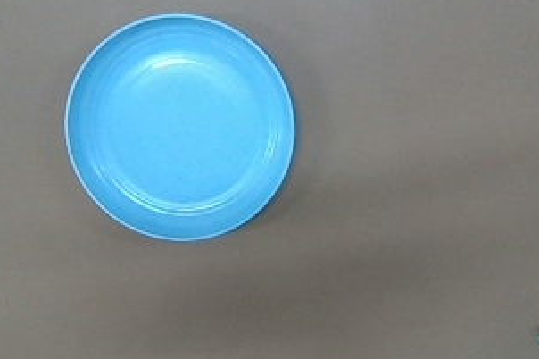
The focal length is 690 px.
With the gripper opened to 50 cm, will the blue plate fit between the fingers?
Yep
